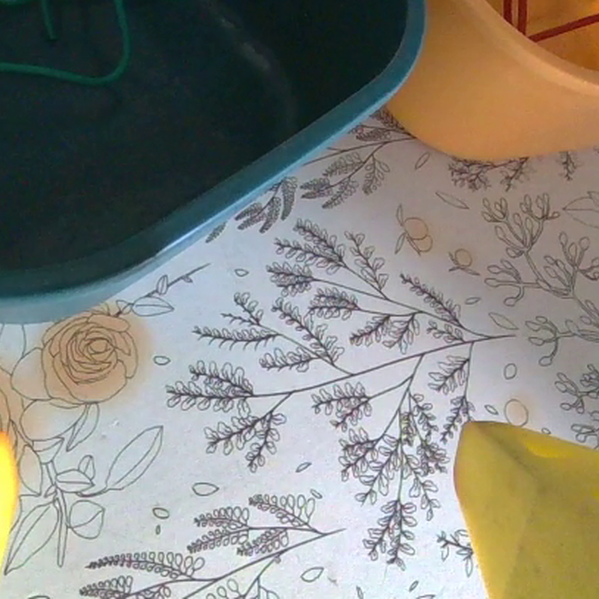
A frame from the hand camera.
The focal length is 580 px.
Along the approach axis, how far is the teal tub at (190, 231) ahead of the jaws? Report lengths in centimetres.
3.0 centimetres

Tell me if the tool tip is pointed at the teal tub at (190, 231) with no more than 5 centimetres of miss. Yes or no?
yes

